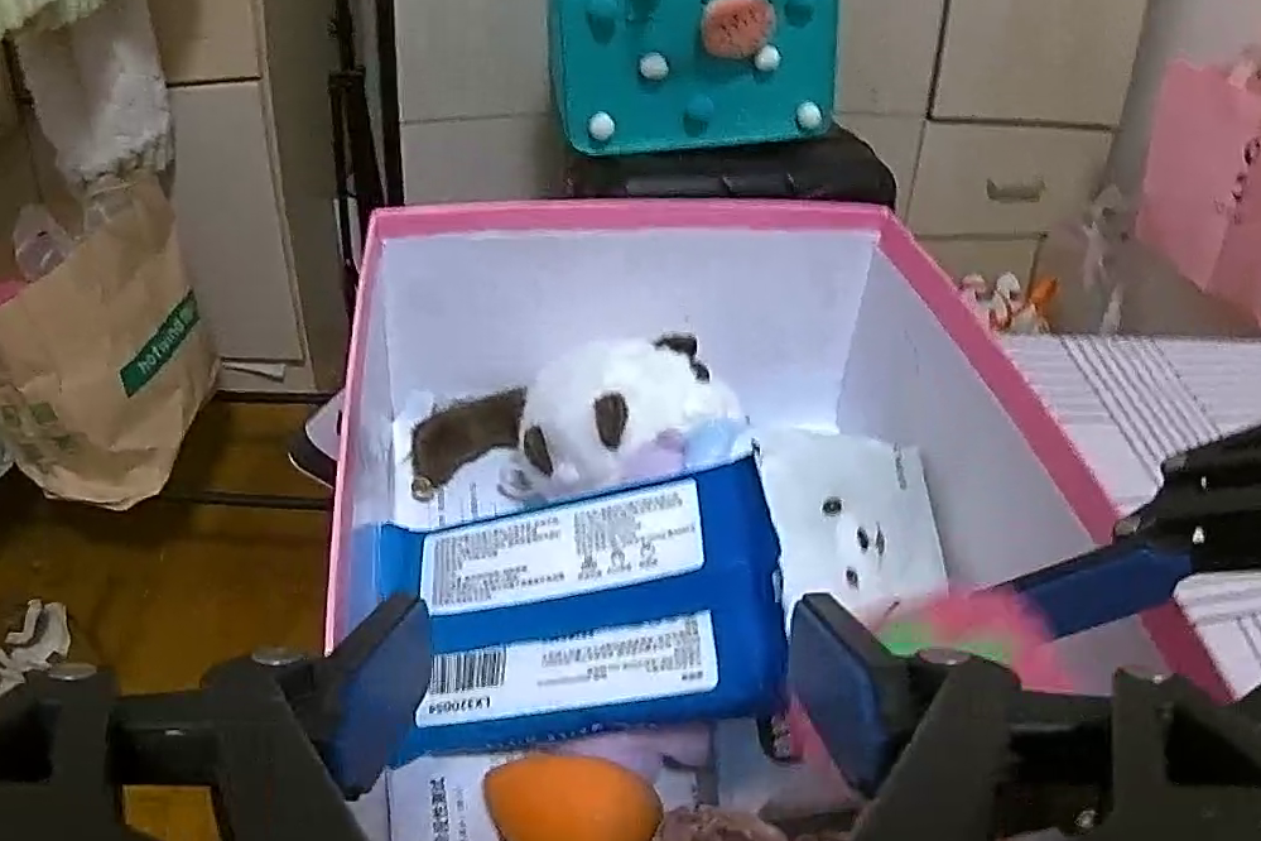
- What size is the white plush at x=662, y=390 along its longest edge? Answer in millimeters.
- Estimated 72 mm.
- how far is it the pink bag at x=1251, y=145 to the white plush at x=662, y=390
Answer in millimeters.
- roughly 975 mm
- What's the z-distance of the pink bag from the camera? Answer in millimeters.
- It's about 886 mm away.
